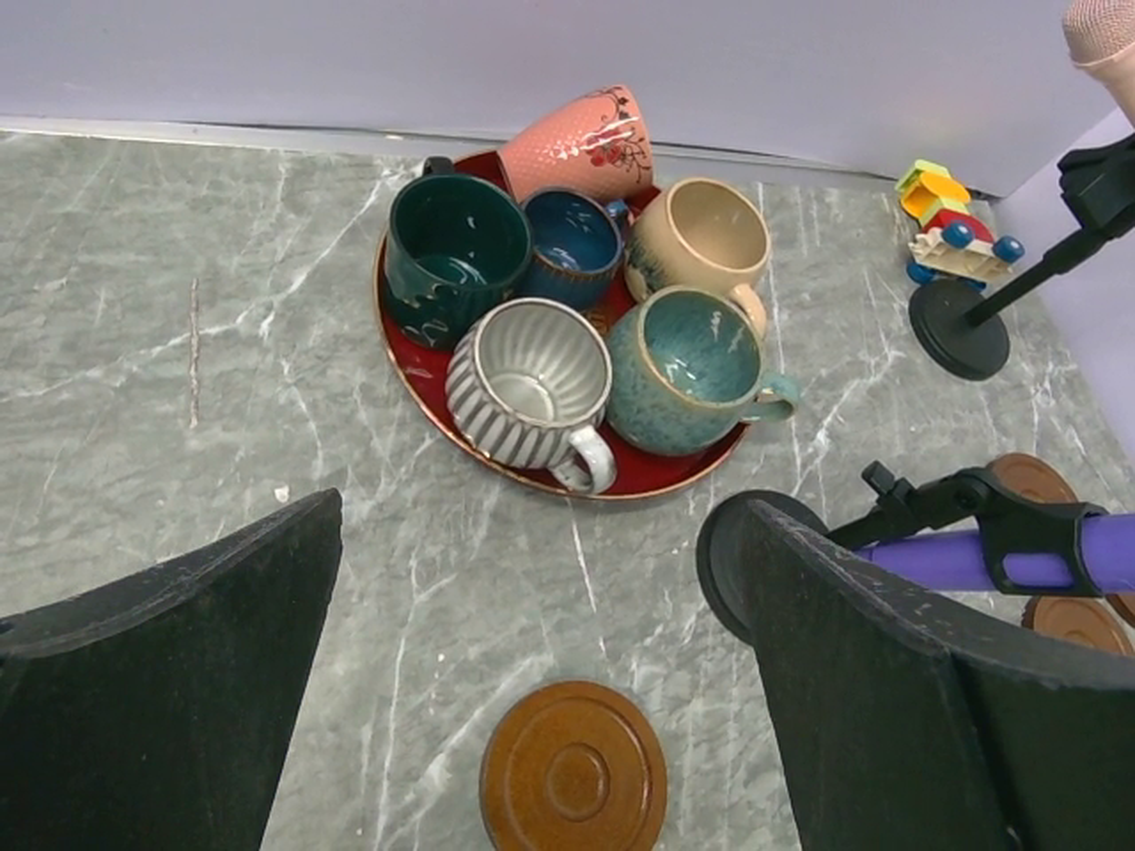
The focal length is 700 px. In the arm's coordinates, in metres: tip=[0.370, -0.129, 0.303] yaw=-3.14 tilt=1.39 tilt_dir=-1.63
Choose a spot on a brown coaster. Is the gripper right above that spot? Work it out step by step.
Brown coaster: pixel (573, 770)
Going straight down, the gripper lands at: (389, 692)
Error right in the image: about 0.108 m
Error up in the image: about -0.037 m
Image right, in the arm's axes = (cos(yaw), sin(yaw)) = (cos(-3.14), sin(-3.14)) = (-1.000, -0.002)
Image up, in the arm's axes = (-sin(yaw), cos(yaw)) = (0.002, -1.000)
Move = error right * image right + error up * image up = 0.108 * (-1.000, -0.002) + (-0.037) * (0.002, -1.000) = (-0.108, 0.037) m
Target = tip + move = (0.370, -0.129) + (-0.108, 0.037) = (0.262, -0.092) m
Distance to move = sqrt((-0.108)^2 + 0.037^2) = 0.114 m
Lined up (within 0.02 m)? 0.114 >= 0.02, so no
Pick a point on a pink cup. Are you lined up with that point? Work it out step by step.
Pink cup: pixel (589, 149)
Going straight down, the gripper lands at: (389, 692)
Error right in the image: about 0.083 m
Error up in the image: about 0.360 m
Image right, in the arm's axes = (cos(yaw), sin(yaw)) = (cos(-3.14), sin(-3.14)) = (-1.000, -0.002)
Image up, in the arm's axes = (-sin(yaw), cos(yaw)) = (0.002, -1.000)
Move = error right * image right + error up * image up = 0.083 * (-1.000, -0.002) + 0.360 * (0.002, -1.000) = (-0.082, -0.360) m
Target = tip + move = (0.370, -0.129) + (-0.082, -0.360) = (0.288, -0.489) m
Distance to move = sqrt((-0.082)^2 + (-0.360)^2) = 0.369 m
Lined up (within 0.02 m)? 0.369 >= 0.02, so no
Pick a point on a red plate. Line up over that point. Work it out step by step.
Red plate: pixel (648, 474)
Going straight down, the gripper lands at: (389, 692)
Error right in the image: about 0.155 m
Error up in the image: about 0.150 m
Image right, in the arm's axes = (cos(yaw), sin(yaw)) = (cos(-3.14), sin(-3.14)) = (-1.000, -0.002)
Image up, in the arm's axes = (-sin(yaw), cos(yaw)) = (0.002, -1.000)
Move = error right * image right + error up * image up = 0.155 * (-1.000, -0.002) + 0.150 * (0.002, -1.000) = (-0.155, -0.150) m
Target = tip + move = (0.370, -0.129) + (-0.155, -0.150) = (0.215, -0.279) m
Distance to move = sqrt((-0.155)^2 + (-0.150)^2) = 0.216 m
Lined up to begin with (within 0.02 m)? 0.216 >= 0.02, so no
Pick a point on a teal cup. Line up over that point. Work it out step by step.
Teal cup: pixel (687, 362)
Going straight down, the gripper lands at: (389, 692)
Error right in the image: about 0.175 m
Error up in the image: about 0.229 m
Image right, in the arm's axes = (cos(yaw), sin(yaw)) = (cos(-3.14), sin(-3.14)) = (-1.000, -0.002)
Image up, in the arm's axes = (-sin(yaw), cos(yaw)) = (0.002, -1.000)
Move = error right * image right + error up * image up = 0.175 * (-1.000, -0.002) + 0.229 * (0.002, -1.000) = (-0.175, -0.229) m
Target = tip + move = (0.370, -0.129) + (-0.175, -0.229) = (0.195, -0.358) m
Distance to move = sqrt((-0.175)^2 + (-0.229)^2) = 0.288 m
Lined up to begin with (within 0.02 m)? 0.288 >= 0.02, so no
